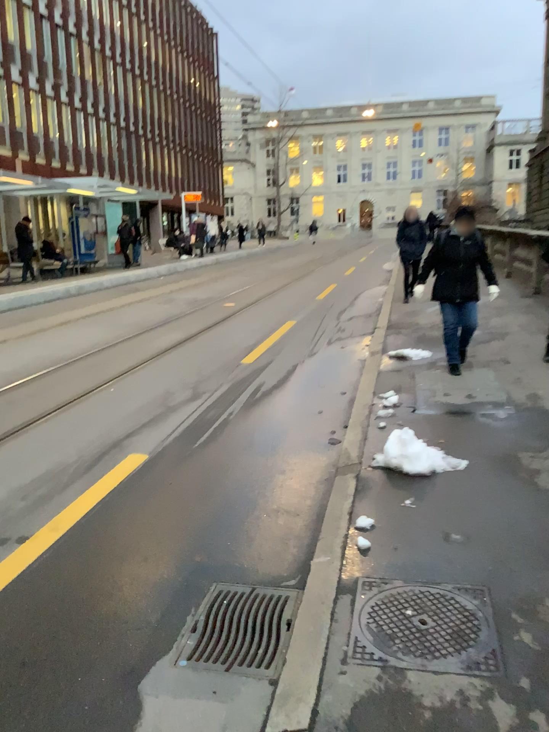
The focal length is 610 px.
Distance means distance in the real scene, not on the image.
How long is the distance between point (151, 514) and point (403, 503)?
1365mm

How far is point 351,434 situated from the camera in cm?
435

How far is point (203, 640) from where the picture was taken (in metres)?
2.31

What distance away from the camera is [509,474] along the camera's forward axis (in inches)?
134

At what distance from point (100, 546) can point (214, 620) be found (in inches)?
34.8

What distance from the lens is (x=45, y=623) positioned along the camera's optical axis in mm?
2453

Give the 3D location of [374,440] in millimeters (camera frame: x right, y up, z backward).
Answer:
(678, -552, -4074)

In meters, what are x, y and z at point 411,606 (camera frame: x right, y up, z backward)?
(0.53, -0.94, -2.31)

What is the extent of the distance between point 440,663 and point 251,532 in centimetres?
130

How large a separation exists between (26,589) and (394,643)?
5.33 ft

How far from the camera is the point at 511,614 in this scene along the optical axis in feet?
7.32

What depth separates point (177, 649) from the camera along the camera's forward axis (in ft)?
7.40

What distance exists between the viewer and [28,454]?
14.2 feet

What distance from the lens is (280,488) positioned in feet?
11.9

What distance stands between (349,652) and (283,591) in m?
0.56

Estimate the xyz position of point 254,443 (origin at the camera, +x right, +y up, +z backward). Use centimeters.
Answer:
(-14, -62, -441)

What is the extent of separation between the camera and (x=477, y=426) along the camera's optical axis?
4250mm
